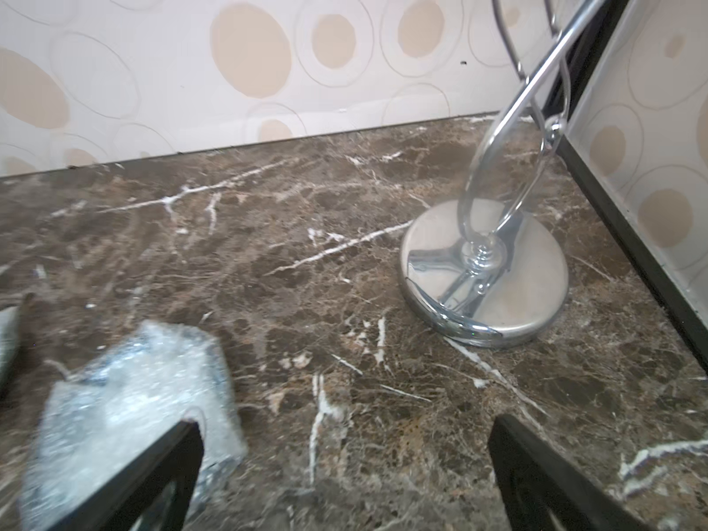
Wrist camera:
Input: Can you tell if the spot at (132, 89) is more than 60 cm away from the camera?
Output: no
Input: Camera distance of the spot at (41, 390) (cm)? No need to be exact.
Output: around 26 cm
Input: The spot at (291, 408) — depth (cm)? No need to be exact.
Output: around 24 cm
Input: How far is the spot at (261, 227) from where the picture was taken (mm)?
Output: around 349 mm
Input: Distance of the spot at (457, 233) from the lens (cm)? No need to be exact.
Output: around 29 cm
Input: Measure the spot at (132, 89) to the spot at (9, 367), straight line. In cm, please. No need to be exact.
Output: around 36 cm
